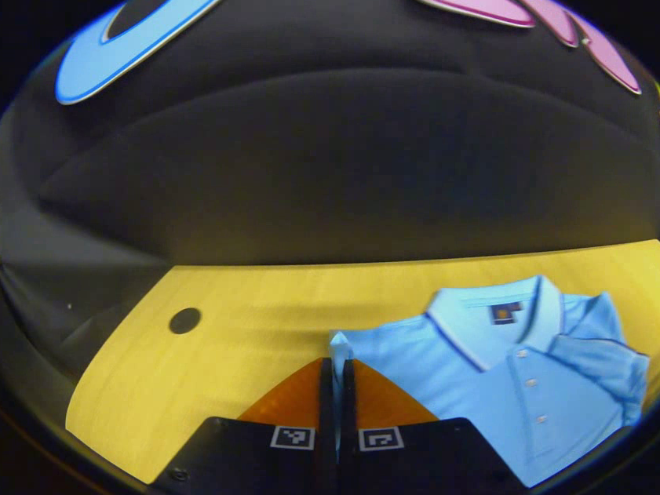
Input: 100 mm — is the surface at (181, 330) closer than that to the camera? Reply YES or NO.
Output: NO
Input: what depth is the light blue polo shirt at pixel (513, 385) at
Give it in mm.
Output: 133
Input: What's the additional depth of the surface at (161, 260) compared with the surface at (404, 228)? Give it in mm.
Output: 101
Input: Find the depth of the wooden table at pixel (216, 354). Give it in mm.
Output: 219
